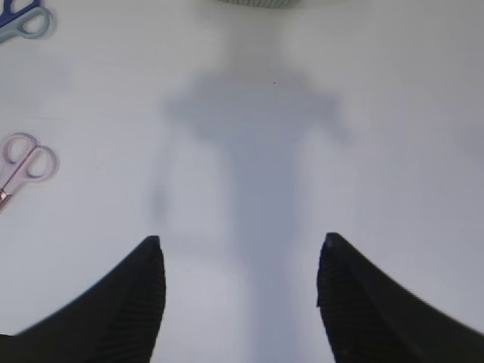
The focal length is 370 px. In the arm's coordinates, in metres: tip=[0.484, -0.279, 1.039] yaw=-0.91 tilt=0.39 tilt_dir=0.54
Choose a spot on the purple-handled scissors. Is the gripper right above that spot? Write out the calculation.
Purple-handled scissors: at (13, 22)
Where the gripper would land: (222, 183)
Error right in the picture ≈ -0.198 m
Error up in the picture ≈ 0.156 m
Picture right, in the arm's axes = (cos(yaw), sin(yaw)) = (cos(-0.91), sin(-0.91)) = (0.614, -0.790)
Picture up, in the arm's axes = (-sin(yaw), cos(yaw)) = (0.790, 0.614)
Move = error right × picture right + error up × picture up = -0.198 × (0.614, -0.790) + 0.156 × (0.790, 0.614) = (0.002, 0.252) m
Target = tip + move = (0.484, -0.279) + (0.002, 0.252) = (0.486, -0.027) m
Distance to move = √(0.002² + 0.252²) = 0.252 m
Lined up (within 0.02 m)? 0.252 ≥ 0.02, so no
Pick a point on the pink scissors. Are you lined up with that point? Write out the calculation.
Pink scissors: at (16, 174)
Where the gripper would land: (222, 183)
Error right in the picture ≈ -0.195 m
Error up in the picture ≈ 0.012 m
Picture right, in the arm's axes = (cos(yaw), sin(yaw)) = (cos(-0.91), sin(-0.91)) = (0.614, -0.790)
Picture up, in the arm's axes = (-sin(yaw), cos(yaw)) = (0.790, 0.614)
Move = error right × picture right + error up × picture up = -0.195 × (0.614, -0.790) + 0.012 × (0.790, 0.614) = (-0.110, 0.161) m
Target = tip + move = (0.484, -0.279) + (-0.110, 0.161) = (0.374, -0.118) m
Distance to move = √((-0.110)² + 0.161²) = 0.195 m
Lined up (within 0.02 m)? 0.195 ≥ 0.02, so no
